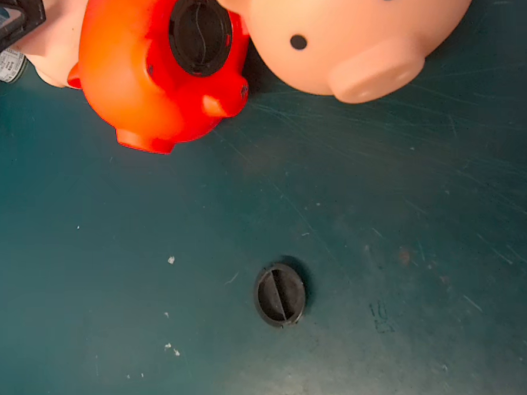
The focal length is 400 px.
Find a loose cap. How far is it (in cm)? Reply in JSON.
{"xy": [280, 294], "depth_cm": 24.2}
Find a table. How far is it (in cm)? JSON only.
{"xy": [505, 241], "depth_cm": 17.9}
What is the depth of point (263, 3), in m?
0.162
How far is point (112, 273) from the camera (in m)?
0.348
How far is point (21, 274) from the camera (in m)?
0.450
